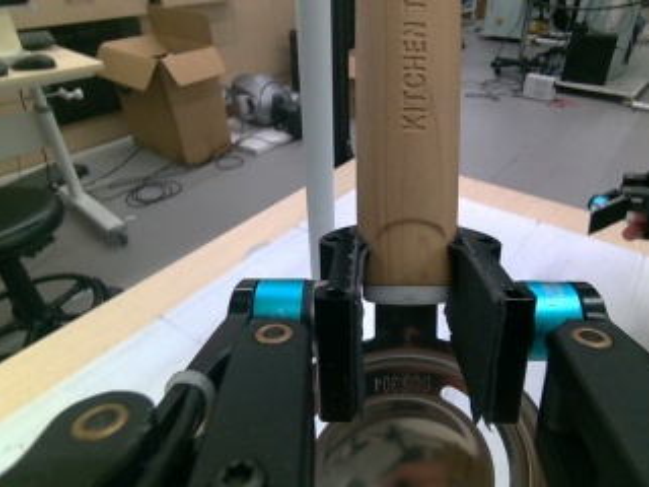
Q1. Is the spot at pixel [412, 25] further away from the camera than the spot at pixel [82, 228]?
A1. No.

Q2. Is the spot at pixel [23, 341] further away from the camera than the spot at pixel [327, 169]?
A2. Yes.

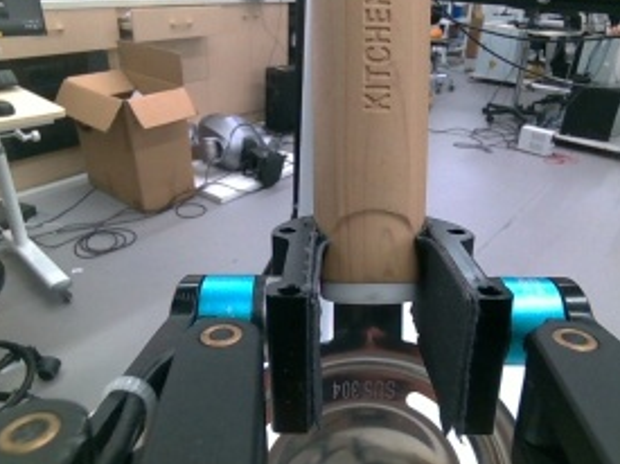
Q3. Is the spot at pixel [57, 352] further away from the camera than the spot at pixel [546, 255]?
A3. No.

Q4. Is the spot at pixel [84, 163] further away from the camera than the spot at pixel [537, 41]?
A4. No.

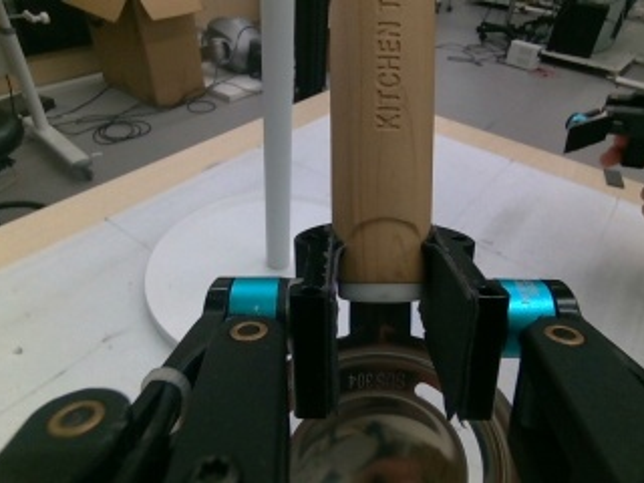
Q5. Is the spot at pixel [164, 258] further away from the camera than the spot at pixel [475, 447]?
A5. Yes.

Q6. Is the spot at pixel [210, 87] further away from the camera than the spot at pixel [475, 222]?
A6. Yes.

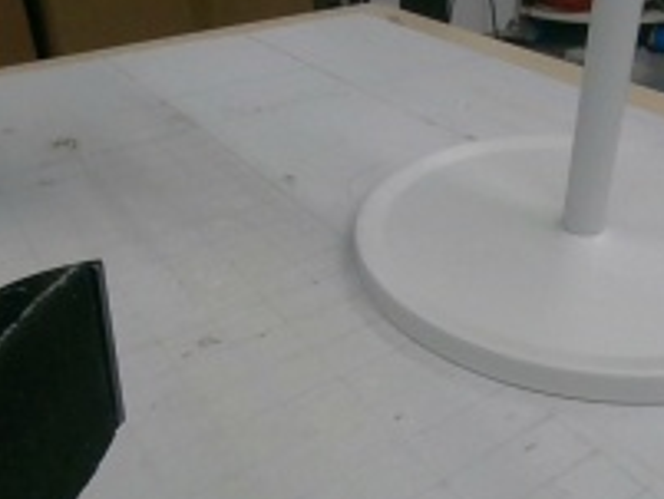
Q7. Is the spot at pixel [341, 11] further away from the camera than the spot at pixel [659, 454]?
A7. Yes.

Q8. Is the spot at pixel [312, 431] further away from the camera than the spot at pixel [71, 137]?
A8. No.

